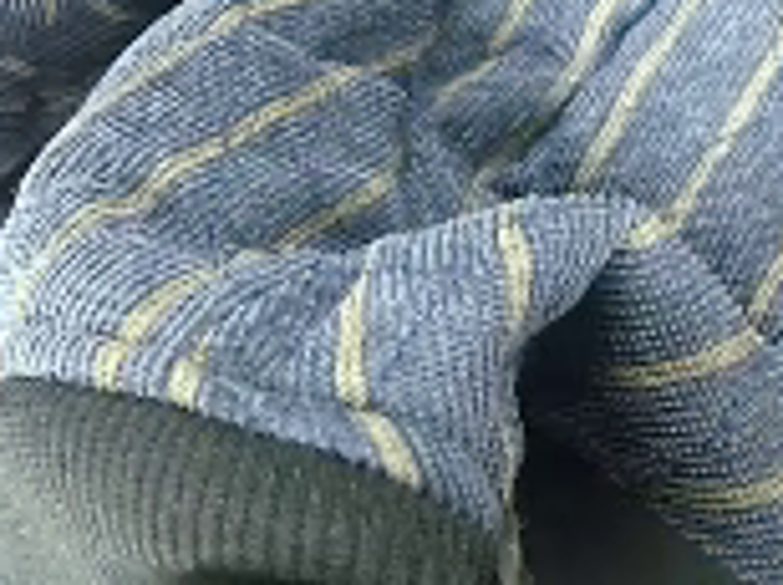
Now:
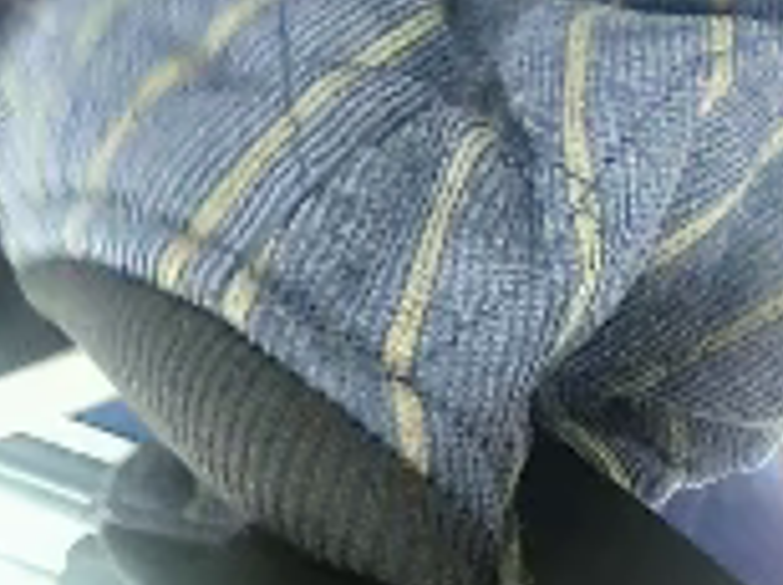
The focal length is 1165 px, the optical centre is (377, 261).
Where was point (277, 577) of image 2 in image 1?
on the gripper
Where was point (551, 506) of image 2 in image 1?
on the gripper
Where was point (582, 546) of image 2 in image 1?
on the gripper
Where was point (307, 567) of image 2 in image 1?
on the gripper
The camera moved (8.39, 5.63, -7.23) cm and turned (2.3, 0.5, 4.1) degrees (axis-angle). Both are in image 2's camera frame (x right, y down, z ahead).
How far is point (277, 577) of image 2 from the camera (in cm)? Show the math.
Match in image 1: it moves with the camera, so can't triangulate
Estimated depth: about 10.7 cm
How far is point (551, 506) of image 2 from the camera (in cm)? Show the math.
Match in image 1: it moves with the camera, so can't triangulate
Estimated depth: about 12.5 cm
